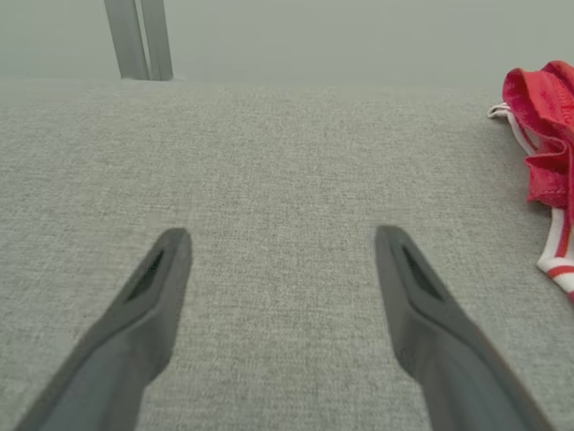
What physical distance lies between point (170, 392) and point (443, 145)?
0.197 metres

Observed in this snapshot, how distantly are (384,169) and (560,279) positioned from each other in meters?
0.094

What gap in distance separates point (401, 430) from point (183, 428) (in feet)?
0.205

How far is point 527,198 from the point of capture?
0.212m

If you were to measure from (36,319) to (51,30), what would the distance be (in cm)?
58.1

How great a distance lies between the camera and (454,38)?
59.6 centimetres

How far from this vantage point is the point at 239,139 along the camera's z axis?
0.259m

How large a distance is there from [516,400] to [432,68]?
618mm

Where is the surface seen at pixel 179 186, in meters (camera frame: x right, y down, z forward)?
(-0.051, -0.014, 0.218)

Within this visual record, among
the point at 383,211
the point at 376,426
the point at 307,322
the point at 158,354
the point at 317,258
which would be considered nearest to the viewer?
the point at 158,354

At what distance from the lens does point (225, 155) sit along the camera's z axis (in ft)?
0.799

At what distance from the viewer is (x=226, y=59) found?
625mm

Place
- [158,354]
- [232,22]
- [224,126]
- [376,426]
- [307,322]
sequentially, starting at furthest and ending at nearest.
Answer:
[232,22] > [224,126] > [307,322] > [376,426] > [158,354]

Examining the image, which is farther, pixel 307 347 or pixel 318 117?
pixel 318 117

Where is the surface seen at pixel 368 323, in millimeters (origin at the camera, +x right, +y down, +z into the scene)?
(28, 37, 162)

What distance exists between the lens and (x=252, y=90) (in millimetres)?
323

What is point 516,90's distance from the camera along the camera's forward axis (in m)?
0.247

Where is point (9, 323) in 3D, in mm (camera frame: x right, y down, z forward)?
(-95, 37, 154)

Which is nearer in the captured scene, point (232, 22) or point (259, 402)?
point (259, 402)

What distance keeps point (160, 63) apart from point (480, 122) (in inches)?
18.80

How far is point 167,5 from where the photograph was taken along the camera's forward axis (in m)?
0.582

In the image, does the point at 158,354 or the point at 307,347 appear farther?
the point at 307,347

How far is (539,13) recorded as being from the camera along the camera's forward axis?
57.3 centimetres
